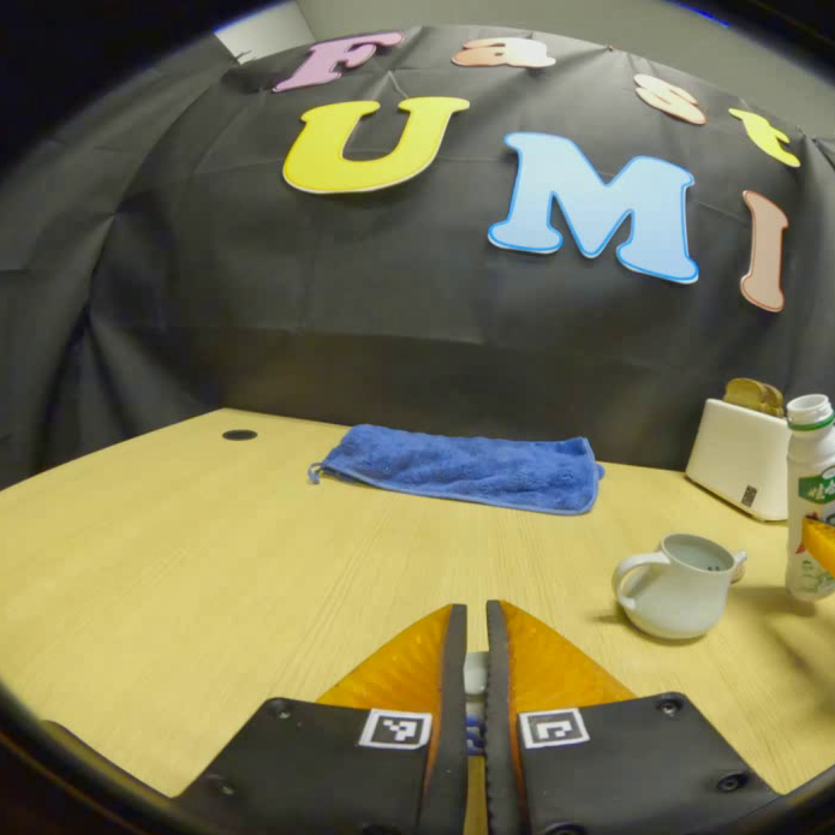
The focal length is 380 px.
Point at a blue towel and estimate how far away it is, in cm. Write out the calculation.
Location: (530, 476)
Opposite edges: (323, 460), (599, 477)
Span in pixels = √((599 − 323)² + (477 − 460)²) = 277 px
Real span ≈ 37.2 cm
Distance from the camera = focal length × real span / span in pixels = 380 × 37.2 / 277 = 51.0 cm
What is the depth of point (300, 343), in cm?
63.5
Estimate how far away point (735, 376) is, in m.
0.629
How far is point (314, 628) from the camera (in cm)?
20.5
